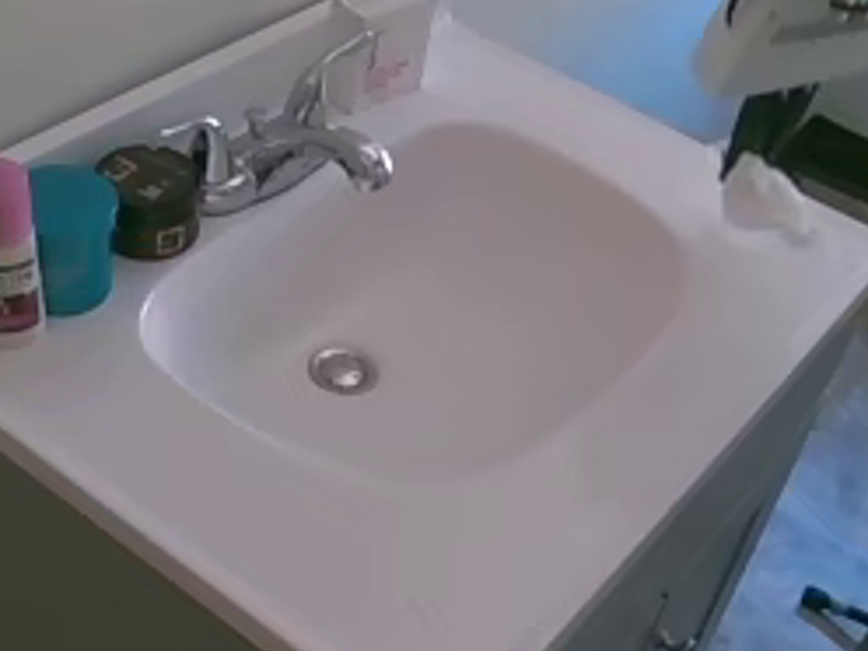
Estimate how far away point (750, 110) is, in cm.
97.1
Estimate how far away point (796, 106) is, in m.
0.972
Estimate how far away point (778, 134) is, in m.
0.984
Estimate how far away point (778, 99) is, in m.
0.952
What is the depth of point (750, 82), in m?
0.902
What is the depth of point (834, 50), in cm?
93.6
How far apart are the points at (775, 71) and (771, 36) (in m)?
0.032
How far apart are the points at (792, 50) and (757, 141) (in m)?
0.085
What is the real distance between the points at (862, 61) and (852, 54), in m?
0.019
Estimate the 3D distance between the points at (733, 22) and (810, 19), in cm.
6.4
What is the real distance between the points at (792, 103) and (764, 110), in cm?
2.3
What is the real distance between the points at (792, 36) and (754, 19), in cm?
5.3
